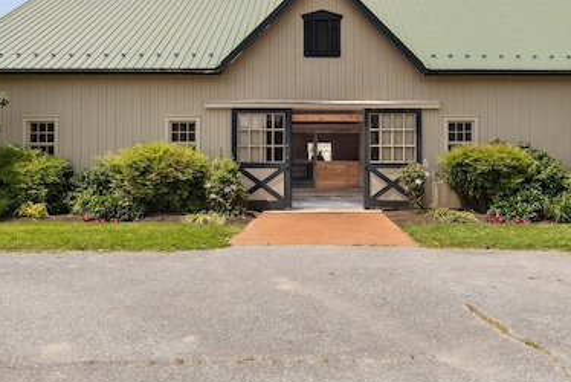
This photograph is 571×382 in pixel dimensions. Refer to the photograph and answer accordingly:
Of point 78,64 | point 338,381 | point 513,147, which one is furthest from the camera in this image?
point 78,64

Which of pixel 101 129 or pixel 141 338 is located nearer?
pixel 141 338

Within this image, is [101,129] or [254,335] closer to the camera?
[254,335]

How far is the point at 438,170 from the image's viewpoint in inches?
503

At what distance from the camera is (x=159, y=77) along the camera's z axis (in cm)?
1321

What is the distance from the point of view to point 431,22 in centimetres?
1450

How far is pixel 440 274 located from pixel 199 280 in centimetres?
352

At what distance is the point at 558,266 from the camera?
654 cm

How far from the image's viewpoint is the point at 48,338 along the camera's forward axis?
14.7 ft

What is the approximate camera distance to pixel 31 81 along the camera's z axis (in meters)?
13.6

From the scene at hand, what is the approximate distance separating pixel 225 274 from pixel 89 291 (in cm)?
176

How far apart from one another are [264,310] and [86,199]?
904 cm

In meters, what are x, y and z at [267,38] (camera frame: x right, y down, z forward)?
(-0.49, -4.71, 12.75)

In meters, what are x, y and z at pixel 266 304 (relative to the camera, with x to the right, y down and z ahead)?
(-0.19, 1.33, 5.19)

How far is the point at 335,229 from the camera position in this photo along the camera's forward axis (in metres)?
9.86

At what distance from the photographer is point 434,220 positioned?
10929mm

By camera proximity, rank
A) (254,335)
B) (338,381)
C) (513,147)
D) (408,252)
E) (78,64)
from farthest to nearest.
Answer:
1. (78,64)
2. (513,147)
3. (408,252)
4. (254,335)
5. (338,381)

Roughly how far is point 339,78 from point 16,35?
11.0 meters

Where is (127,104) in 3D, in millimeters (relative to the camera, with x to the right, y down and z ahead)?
(-4807, -2725, 13427)

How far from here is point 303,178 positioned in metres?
23.0

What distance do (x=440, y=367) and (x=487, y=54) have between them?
39.4 ft

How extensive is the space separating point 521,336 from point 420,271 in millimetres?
2329

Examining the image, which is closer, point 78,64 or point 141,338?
point 141,338
